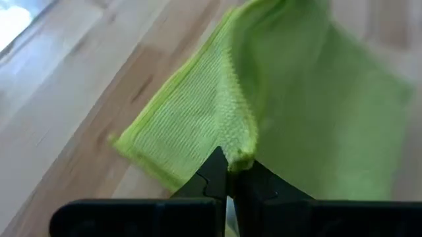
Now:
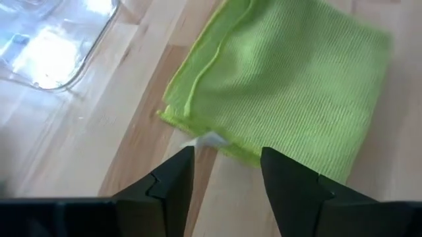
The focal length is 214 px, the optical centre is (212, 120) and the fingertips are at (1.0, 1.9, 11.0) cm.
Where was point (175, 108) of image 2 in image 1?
[134, 137]
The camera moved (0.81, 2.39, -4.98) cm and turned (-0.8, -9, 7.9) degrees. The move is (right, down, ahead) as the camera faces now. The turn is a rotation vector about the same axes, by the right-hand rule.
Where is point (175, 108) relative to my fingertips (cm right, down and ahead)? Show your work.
Match in image 1: (134, 137)
Lens distortion: small
Without the rotation = (134, 137) rotated by (0.8, 9, -7.9) degrees = (173, 141)
Disparity in y = 141 − 108 = 33 px
Pixels from centre = 141 − 120 = 21 px
Depth = (focal length × move down − pixels from centre × move ahead) ÷ disparity = (214 × 2.39 − 21 × (-4.98)) ÷ 33 = (511.46 − (-104.58)) ÷ 33 = 616.04 ÷ 33 = 18.7 cm
Right of the camera = (x − centre x) × depth ÷ focal length = (175 − 212) × 18.7 ÷ 214 = -3.2 cm
Down from the camera = (y − centre y) × depth ÷ focal length = (108 − 120) × 18.7 ÷ 214 = -1.0 cm
From the fingertips = (right, down, depth) − fingertips = (-3.2, -1.0, 18.7) − (1.0, 1.9, 11.0) = (-4.2, -2.9, 7.7) cm
Between the fingers? no
